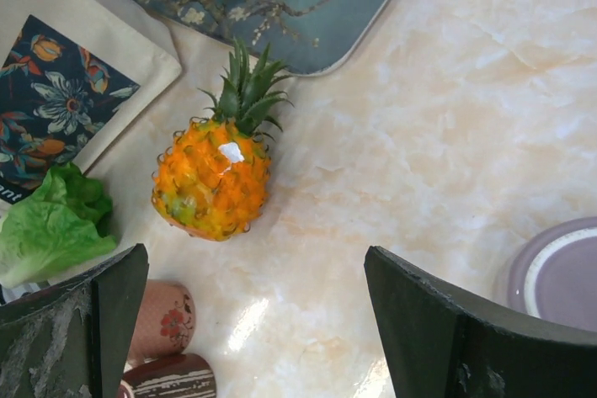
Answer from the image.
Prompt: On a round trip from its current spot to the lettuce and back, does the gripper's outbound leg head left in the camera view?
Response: Yes.

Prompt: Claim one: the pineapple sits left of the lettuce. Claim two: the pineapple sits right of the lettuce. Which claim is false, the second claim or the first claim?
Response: The first claim.

